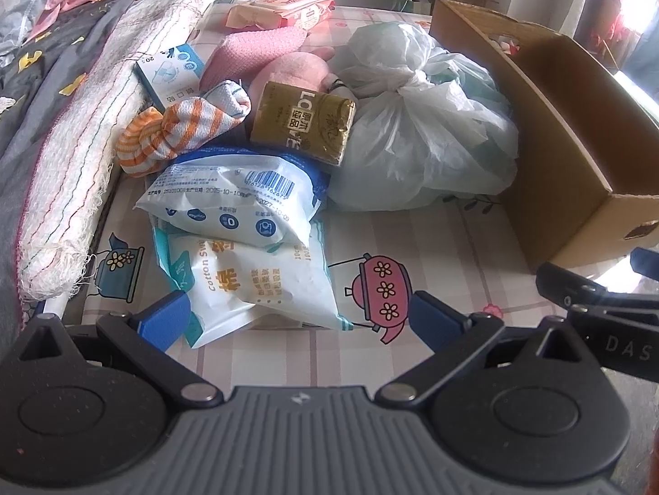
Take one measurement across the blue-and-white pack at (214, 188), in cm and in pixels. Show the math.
Actual size ≈ 12.8 cm
Edges: (158, 177), (318, 208)
Apparent size = √((318 − 158)² + (208 − 177)²) = 163 px
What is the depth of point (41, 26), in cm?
62.9
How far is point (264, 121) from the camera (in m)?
0.263
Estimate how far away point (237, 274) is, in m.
0.225
